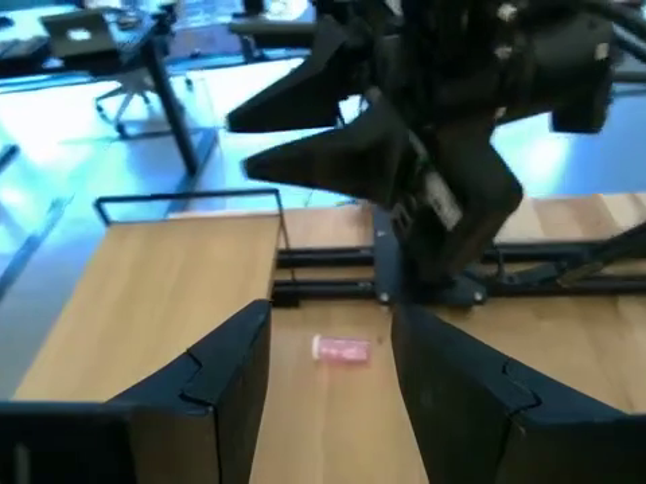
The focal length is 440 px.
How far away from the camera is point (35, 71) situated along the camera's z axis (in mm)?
1637

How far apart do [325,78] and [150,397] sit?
0.726 ft

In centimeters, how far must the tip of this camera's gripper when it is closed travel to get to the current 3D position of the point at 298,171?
12.7

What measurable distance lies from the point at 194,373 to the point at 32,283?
2.173 meters

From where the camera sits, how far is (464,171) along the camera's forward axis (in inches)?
7.39

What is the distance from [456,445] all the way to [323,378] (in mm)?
425

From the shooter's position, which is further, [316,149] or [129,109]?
[129,109]

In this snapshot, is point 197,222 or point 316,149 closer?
point 316,149

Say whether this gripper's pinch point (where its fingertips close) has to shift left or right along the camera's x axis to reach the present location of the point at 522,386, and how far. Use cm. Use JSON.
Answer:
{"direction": "right", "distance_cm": 2.6}

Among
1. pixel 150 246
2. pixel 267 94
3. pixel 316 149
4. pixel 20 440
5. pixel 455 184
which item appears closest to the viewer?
pixel 20 440

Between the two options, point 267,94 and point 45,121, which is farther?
point 45,121

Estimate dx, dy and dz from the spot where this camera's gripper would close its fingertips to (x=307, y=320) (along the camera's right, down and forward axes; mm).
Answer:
(-23, 77, 426)

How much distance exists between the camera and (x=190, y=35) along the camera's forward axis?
232.9 cm

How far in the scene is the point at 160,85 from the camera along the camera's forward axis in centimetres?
189.1

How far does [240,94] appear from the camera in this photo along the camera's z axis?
2.828 metres

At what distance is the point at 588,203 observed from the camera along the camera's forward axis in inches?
24.87

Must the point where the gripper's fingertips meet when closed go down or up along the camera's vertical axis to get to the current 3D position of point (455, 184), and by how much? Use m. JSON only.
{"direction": "up", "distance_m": 0.045}

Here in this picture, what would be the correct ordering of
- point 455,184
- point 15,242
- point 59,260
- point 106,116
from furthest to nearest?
point 106,116, point 15,242, point 59,260, point 455,184

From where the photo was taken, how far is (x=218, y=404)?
0.059 metres

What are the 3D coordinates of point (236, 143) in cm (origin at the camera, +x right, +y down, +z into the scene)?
(-49.1, -55.4, 241.9)

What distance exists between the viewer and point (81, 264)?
188.2 cm

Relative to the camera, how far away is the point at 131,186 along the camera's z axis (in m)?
2.262

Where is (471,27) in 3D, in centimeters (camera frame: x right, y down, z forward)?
(6.4, -9.2, 19.1)

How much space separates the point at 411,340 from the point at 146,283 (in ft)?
1.218

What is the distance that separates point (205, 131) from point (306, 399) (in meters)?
2.340

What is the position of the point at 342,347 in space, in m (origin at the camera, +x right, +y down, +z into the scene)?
(0.021, 0.121, 0.502)

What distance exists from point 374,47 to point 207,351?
0.216m
